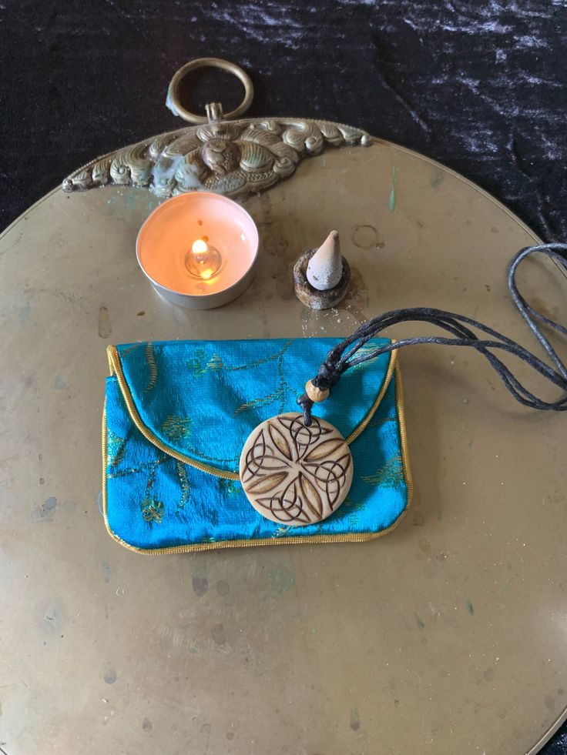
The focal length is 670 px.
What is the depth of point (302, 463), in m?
0.193
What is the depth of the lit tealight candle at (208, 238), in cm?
22.3
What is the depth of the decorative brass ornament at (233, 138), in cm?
23.5
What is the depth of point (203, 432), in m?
0.198
